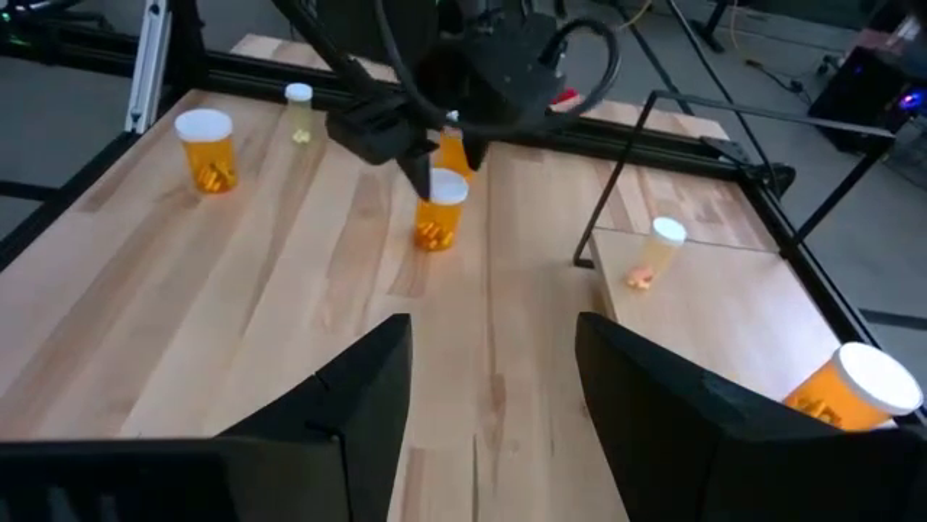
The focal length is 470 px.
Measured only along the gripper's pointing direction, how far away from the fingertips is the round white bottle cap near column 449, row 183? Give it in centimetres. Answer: 31.7 cm
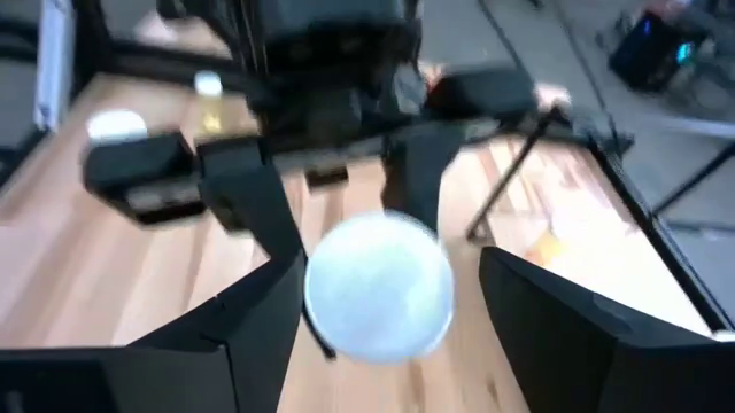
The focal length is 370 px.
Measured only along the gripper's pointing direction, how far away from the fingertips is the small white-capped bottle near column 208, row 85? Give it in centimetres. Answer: 33.8 cm
